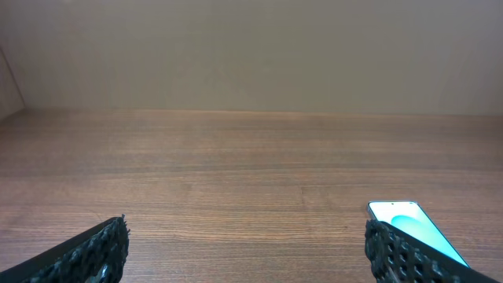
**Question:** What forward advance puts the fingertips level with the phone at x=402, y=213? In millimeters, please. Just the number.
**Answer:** 186

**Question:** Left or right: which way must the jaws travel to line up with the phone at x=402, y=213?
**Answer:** right

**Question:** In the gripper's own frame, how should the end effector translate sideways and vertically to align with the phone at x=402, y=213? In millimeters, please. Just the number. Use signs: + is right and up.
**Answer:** (198, -157)

